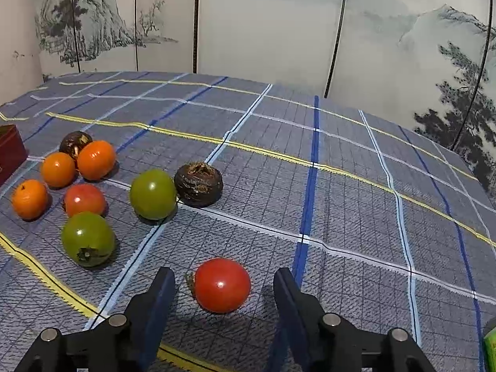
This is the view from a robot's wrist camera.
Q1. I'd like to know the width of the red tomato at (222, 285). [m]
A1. About 0.031 meters, judging by the image.

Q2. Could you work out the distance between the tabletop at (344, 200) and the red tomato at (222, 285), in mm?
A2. They're about 159 millimeters apart.

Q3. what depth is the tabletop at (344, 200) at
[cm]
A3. Its depth is about 21.5 centimeters.

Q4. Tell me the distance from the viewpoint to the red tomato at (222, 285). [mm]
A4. The camera is 119 millimeters from the red tomato at (222, 285).

